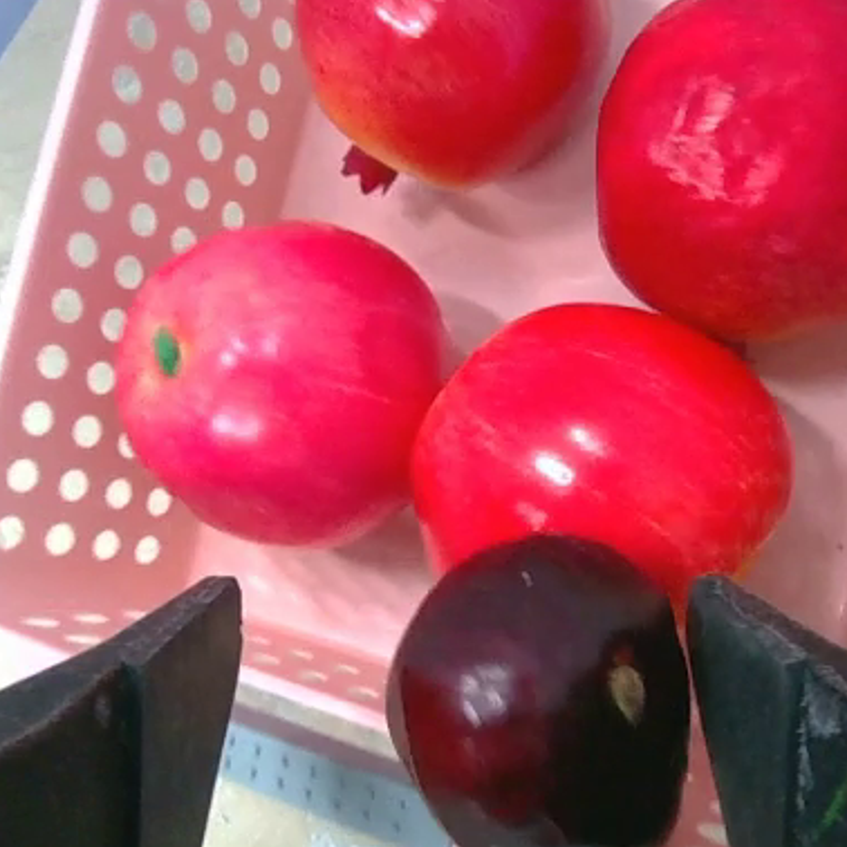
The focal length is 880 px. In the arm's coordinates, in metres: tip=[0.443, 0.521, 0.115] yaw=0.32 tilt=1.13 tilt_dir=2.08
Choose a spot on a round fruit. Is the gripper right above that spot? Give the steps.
Round fruit: at (765, 166)
Spot straight below the gripper: (462, 591)
Gap right in the picture ≈ 0.054 m
Gap up in the picture ≈ 0.076 m
Picture right, in the arm's axes = (cos(yaw), sin(yaw)) = (cos(0.32), sin(0.32)) = (0.949, 0.315)
Picture up, in the arm's axes = (-sin(yaw), cos(yaw)) = (-0.315, 0.949)
Move = gap right * picture right + gap up * picture up = 0.054 * (0.949, 0.315) + 0.076 * (-0.315, 0.949) = (0.027, 0.089) m
Goal = tip + move = (0.443, 0.521) + (0.027, 0.089) = (0.470, 0.610) m
Length of the move = sqrt(0.027^2 + 0.089^2) = 0.093 m
Lined up (within 0.02 m)? 0.093 >= 0.02, so no
